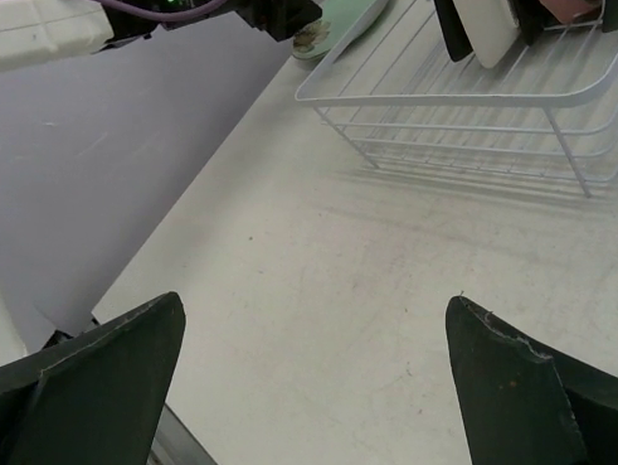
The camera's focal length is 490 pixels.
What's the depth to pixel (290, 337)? 0.481 metres.
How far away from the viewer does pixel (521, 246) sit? 0.382 metres.
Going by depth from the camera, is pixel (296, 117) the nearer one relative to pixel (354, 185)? No.
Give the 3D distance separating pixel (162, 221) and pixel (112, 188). 0.092 metres.
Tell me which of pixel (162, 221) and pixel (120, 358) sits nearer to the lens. Pixel (120, 358).
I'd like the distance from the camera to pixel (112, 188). 0.800 metres.
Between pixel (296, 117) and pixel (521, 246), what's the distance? 0.443 metres.
